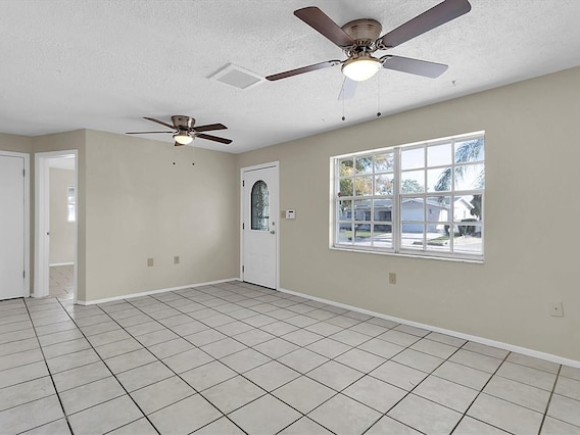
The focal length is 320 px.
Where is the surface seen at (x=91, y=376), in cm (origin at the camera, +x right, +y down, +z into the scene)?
(-151, 121, 245)

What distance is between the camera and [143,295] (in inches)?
193

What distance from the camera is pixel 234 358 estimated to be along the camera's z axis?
9.05 feet

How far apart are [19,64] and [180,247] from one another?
332 centimetres

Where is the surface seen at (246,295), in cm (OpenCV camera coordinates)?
(-67, 121, 495)

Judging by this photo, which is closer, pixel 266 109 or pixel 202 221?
pixel 266 109

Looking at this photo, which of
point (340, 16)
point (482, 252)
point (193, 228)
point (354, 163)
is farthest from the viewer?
point (193, 228)

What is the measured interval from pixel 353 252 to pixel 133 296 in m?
3.32

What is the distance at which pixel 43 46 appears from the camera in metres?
2.26

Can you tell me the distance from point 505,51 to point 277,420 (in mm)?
2967

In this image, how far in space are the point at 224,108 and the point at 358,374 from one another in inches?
116

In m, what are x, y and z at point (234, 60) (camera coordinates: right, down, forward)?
(-0.43, -1.21, 2.47)

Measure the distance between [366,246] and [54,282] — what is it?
5622 millimetres

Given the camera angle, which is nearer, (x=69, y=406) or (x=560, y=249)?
(x=69, y=406)

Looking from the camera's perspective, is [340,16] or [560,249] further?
[560,249]

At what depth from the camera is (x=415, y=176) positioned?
3.67 m

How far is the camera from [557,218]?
265 cm

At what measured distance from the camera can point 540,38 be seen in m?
2.14

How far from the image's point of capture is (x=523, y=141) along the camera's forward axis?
2821 mm

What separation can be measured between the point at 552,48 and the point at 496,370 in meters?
2.45

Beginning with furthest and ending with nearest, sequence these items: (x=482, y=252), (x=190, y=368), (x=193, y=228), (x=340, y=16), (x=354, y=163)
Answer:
(x=193, y=228) → (x=354, y=163) → (x=482, y=252) → (x=190, y=368) → (x=340, y=16)

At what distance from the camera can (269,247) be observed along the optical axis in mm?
5441

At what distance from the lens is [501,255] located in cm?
294
